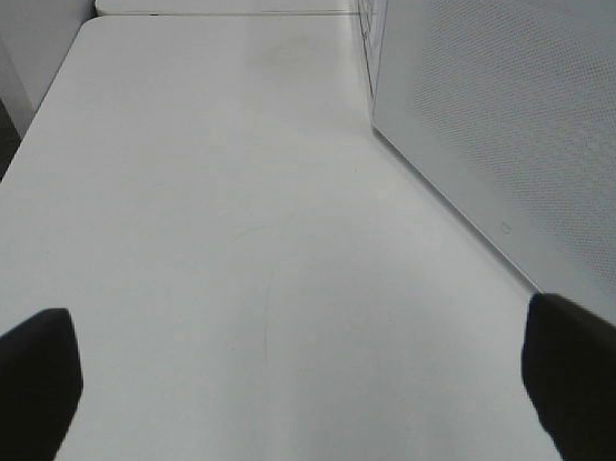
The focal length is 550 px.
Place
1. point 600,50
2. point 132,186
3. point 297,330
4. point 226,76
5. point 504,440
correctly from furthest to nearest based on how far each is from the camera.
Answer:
1. point 226,76
2. point 132,186
3. point 297,330
4. point 504,440
5. point 600,50

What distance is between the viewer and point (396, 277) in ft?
1.418

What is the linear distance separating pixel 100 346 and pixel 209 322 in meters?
0.078

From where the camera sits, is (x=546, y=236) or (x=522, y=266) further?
(x=522, y=266)

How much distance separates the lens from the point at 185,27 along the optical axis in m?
0.664

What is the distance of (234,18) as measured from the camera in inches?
26.59

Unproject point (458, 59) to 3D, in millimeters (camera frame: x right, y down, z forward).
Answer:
(107, -122, 386)

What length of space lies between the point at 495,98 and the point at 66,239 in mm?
353

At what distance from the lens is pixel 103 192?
0.490 metres

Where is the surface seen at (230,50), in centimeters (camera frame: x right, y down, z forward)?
(-9.1, -21.2, 63.2)

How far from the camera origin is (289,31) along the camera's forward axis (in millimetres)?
656

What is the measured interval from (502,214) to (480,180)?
30 mm

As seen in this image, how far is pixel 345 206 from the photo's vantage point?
480 millimetres

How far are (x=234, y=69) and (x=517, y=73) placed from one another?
0.350m

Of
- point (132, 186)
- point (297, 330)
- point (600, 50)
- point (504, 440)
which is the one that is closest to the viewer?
point (600, 50)

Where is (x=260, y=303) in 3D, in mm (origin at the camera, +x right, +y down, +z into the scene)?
(-36, 55, 417)

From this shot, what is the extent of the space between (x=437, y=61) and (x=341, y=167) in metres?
0.139

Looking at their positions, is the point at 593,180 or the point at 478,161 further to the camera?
the point at 478,161

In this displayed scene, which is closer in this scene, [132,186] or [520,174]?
[520,174]

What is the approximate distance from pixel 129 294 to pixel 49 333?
329 millimetres

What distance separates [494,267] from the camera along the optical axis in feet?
1.442

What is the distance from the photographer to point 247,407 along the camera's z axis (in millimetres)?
369

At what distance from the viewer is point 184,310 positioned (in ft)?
1.359
